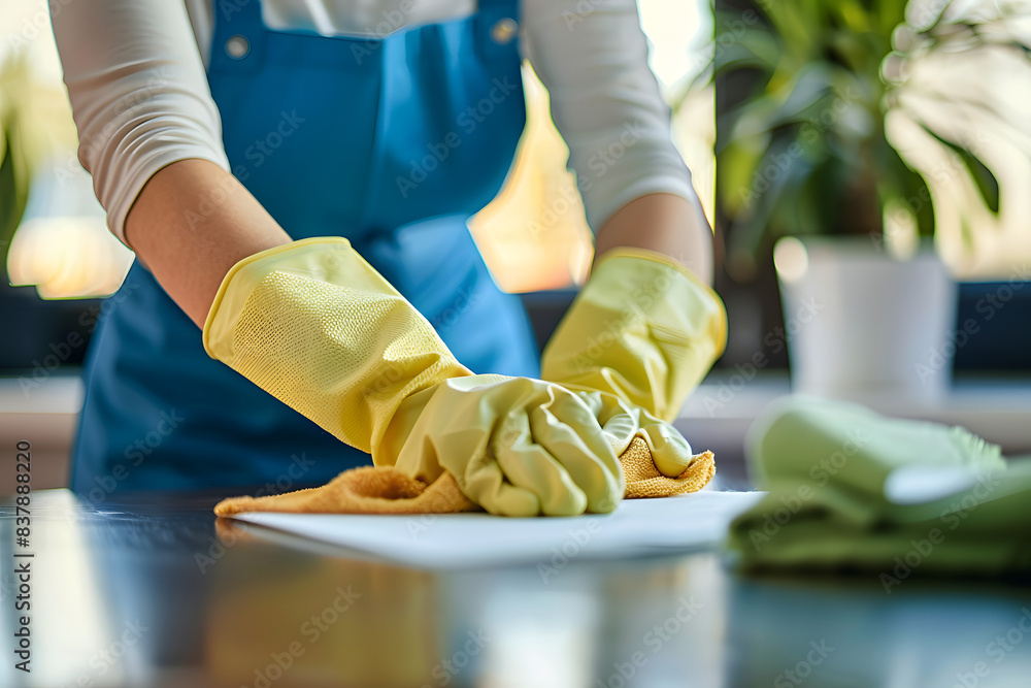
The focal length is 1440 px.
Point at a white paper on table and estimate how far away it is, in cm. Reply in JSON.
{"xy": [522, 532], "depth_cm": 67.5}
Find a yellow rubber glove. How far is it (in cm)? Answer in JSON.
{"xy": [405, 386], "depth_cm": 80.8}
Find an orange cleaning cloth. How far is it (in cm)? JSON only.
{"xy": [450, 495], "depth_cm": 73.4}
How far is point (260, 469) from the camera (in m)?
1.084
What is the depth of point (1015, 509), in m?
0.575
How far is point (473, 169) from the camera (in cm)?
116.0
